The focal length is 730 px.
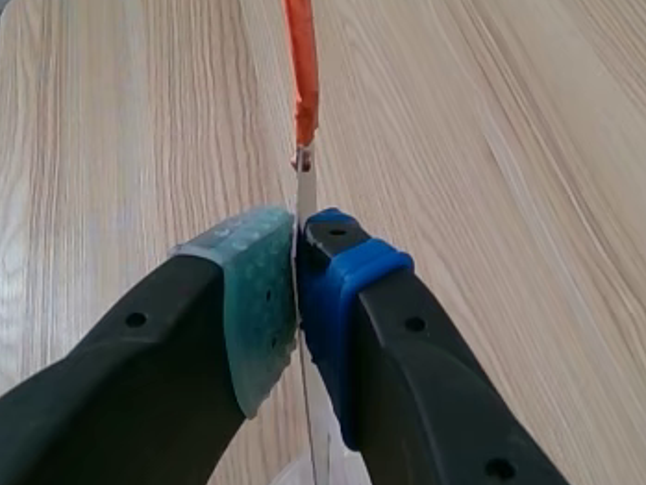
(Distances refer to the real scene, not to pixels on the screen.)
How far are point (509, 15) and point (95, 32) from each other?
0.34 meters

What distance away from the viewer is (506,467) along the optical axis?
0.07 metres

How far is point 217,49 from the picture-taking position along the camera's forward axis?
0.58m

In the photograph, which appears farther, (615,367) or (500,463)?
(615,367)

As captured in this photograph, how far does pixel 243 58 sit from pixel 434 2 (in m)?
0.16

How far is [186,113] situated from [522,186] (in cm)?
25.0

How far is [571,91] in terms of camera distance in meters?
0.51

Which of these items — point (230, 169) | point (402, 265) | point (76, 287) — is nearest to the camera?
point (402, 265)

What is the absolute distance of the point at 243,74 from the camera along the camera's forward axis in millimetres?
558

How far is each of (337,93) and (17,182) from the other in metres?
0.24

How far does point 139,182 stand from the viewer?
1.659 ft

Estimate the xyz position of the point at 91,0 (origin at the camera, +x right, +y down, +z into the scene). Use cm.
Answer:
(-20.3, -21.2, 64.0)

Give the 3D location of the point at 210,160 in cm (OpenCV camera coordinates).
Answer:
(-7.8, -5.8, 50.9)

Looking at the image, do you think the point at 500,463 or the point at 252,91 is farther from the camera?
the point at 252,91

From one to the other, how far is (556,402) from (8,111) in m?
0.45

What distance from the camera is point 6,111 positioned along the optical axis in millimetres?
564

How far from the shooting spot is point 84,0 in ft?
2.10

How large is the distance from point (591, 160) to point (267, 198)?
0.705 ft

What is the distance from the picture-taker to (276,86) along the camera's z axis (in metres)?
0.55

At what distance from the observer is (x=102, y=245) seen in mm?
477

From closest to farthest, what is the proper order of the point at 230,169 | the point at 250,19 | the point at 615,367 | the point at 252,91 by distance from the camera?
the point at 615,367, the point at 230,169, the point at 252,91, the point at 250,19

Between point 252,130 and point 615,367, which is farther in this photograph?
point 252,130

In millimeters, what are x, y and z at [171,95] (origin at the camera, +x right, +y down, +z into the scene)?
(-115, -112, 555)
